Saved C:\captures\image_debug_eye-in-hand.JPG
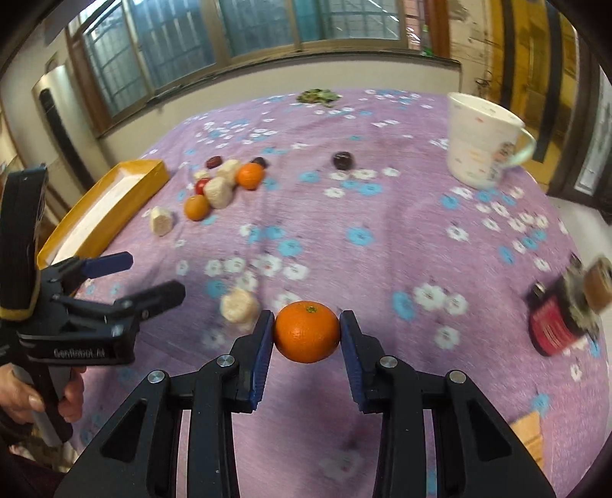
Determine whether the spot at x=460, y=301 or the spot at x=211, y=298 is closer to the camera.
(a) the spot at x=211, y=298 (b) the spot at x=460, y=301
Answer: b
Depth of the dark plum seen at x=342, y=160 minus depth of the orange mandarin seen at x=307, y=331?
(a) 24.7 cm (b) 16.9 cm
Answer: b
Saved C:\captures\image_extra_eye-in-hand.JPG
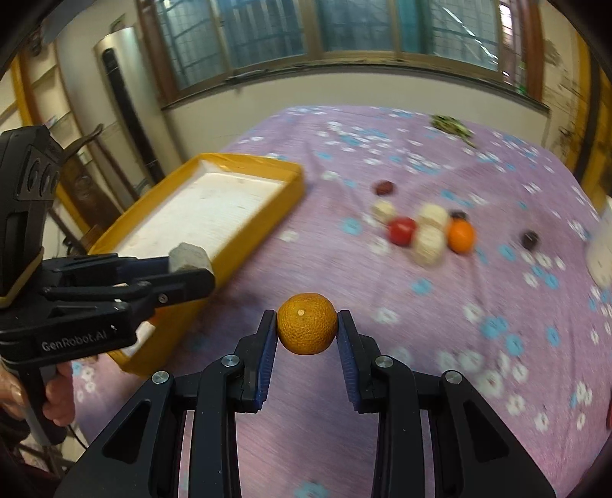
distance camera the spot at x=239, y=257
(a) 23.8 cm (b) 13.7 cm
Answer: a
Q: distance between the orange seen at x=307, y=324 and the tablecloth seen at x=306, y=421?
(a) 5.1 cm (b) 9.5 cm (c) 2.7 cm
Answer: b
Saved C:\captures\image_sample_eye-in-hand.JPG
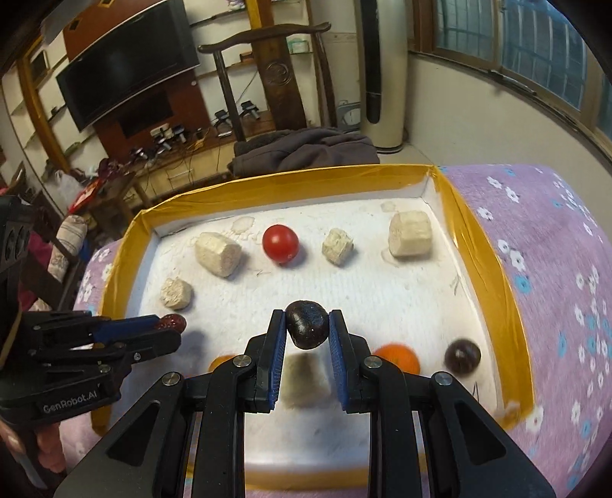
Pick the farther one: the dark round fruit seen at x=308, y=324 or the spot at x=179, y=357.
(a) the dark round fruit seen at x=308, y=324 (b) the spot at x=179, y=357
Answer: b
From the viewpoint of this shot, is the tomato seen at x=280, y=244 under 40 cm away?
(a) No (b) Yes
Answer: b
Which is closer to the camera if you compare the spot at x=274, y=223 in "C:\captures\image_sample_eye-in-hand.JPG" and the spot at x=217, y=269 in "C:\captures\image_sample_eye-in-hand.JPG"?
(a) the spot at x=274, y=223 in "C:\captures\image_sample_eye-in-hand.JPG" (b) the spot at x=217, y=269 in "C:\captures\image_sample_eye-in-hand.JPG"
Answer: b
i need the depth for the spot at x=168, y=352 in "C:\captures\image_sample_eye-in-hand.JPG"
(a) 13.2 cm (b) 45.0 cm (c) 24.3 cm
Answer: a
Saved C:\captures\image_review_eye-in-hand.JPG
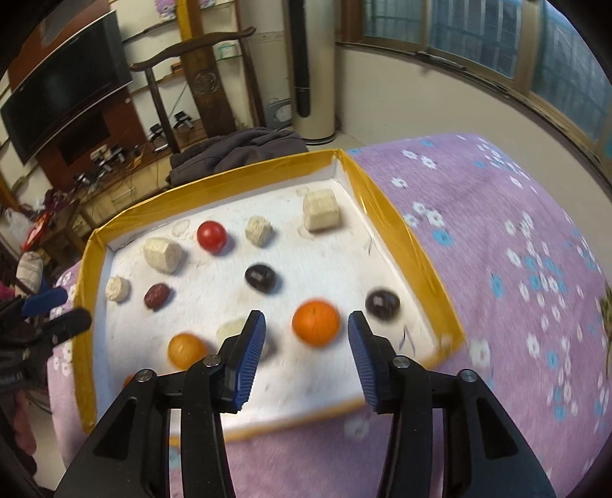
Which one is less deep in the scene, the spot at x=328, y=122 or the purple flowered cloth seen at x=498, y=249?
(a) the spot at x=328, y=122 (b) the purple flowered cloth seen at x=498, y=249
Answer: b
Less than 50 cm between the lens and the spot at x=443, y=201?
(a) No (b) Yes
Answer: b
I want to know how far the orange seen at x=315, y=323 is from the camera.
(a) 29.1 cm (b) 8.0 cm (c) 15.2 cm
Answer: c
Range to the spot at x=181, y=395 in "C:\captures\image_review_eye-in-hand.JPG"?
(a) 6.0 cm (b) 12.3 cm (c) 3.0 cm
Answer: a
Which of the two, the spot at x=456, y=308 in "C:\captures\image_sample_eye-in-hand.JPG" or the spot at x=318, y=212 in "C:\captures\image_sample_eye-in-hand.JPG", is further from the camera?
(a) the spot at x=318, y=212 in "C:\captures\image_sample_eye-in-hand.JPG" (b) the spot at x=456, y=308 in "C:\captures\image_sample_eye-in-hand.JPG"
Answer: a
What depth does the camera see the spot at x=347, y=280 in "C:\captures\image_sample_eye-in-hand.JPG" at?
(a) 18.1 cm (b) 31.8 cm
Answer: a
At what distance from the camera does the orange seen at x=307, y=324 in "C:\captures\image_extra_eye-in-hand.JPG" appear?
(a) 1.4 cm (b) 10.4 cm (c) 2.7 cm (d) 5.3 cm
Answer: b
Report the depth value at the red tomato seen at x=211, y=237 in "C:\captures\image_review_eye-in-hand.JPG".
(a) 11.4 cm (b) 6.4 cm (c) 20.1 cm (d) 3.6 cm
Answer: c
